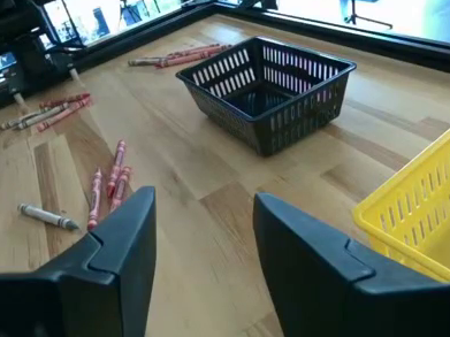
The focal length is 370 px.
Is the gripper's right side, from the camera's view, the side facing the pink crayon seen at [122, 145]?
No.

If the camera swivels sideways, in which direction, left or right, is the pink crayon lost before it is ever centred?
Right.

